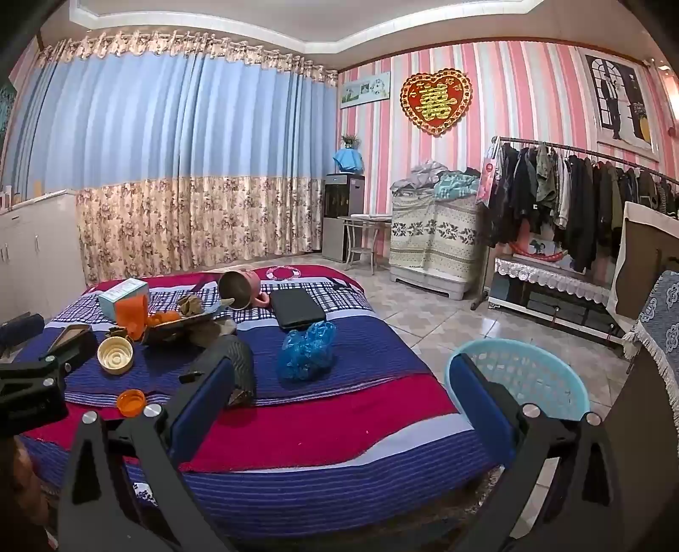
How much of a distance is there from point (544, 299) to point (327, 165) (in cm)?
276.5

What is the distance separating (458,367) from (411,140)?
2.828 meters

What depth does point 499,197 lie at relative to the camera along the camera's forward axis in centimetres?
150.7

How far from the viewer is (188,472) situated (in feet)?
0.500

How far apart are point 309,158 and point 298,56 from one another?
55.70 inches

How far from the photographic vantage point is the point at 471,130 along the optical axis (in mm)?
1939

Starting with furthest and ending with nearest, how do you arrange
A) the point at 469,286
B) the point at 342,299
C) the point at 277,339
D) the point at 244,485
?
1. the point at 469,286
2. the point at 342,299
3. the point at 277,339
4. the point at 244,485

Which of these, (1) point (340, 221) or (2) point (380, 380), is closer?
(2) point (380, 380)

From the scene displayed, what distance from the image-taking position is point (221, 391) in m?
0.086

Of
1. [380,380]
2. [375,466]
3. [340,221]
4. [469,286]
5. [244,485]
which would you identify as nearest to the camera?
[244,485]

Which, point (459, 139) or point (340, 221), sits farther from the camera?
point (340, 221)

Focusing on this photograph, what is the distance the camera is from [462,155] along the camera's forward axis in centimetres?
206.9

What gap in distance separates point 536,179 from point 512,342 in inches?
62.96

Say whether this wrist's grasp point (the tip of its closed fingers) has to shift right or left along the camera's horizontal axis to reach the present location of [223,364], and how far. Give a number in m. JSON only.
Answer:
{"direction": "left", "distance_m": 0.048}

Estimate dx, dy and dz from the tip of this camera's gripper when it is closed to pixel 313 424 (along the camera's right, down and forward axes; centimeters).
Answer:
(-2.9, 11.0, 10.5)

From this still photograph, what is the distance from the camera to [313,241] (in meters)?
3.205

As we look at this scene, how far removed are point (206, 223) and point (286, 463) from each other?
8.418 ft

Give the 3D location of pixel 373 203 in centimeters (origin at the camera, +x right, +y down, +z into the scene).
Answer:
(37.3, -86.7, 290.5)

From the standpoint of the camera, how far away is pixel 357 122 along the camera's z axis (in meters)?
2.808

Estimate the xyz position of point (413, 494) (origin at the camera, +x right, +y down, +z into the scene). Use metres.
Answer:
(0.061, 0.181, 0.159)

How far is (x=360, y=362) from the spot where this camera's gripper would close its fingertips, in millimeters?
221

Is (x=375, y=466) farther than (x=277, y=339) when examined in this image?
No

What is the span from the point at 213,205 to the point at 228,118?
91.8 cm

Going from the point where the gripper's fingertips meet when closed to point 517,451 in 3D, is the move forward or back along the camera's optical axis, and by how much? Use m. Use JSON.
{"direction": "back", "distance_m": 0.082}

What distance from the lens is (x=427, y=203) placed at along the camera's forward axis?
1949 mm

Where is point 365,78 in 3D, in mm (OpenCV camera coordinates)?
(309, -2492, 2545)

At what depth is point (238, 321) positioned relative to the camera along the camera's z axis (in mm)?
430
